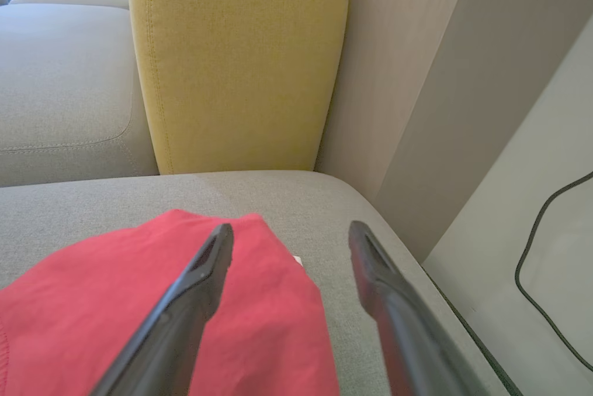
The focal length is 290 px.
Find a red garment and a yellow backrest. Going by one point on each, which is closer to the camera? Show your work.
Red garment: pixel (54, 324), depth ≈ 15.4 cm
Yellow backrest: pixel (238, 34), depth ≈ 37.8 cm
Comparison: 15.4 < 37.8
Answer: red garment
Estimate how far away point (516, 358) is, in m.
0.49
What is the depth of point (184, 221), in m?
0.20
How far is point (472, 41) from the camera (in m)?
0.33
